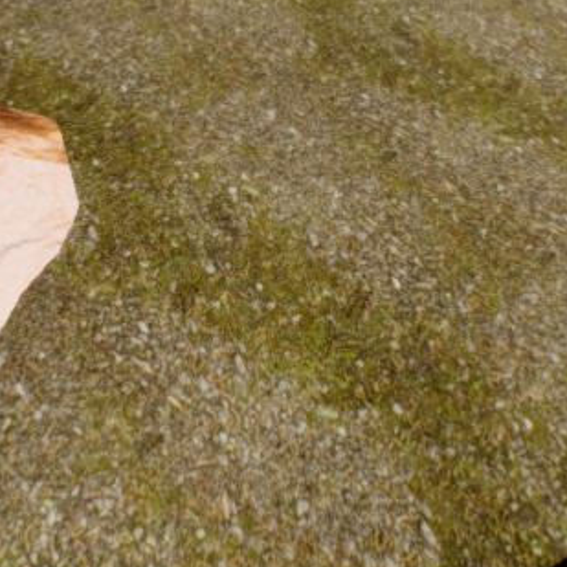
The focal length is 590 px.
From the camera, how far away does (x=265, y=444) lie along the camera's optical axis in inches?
160

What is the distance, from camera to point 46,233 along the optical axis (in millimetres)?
4434

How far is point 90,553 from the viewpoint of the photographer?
3.58 m

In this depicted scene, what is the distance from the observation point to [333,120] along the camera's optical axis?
17.6 ft

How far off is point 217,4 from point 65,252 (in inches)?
132

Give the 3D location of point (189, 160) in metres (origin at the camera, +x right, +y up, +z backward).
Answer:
(-0.82, 1.08, -4.94)

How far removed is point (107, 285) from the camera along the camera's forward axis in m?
4.27

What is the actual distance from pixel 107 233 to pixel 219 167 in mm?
1117

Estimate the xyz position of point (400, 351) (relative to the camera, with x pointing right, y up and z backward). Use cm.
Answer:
(84, -45, -448)

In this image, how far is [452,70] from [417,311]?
2.79 m

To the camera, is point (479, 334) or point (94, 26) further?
point (94, 26)

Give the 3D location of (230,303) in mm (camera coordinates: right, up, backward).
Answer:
(-403, -121, -4415)

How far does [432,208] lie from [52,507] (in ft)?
11.6

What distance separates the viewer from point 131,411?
3.93 meters

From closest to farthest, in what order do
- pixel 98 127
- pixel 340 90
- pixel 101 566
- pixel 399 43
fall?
pixel 101 566 → pixel 98 127 → pixel 340 90 → pixel 399 43

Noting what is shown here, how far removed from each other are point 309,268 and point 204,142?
1.49m

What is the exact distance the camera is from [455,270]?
480 cm

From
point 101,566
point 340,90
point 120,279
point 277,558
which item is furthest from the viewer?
point 340,90

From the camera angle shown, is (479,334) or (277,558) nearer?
(277,558)

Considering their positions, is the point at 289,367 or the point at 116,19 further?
the point at 116,19

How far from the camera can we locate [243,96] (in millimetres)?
5394

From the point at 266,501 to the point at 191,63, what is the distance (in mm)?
3919

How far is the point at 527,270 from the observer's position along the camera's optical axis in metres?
4.88
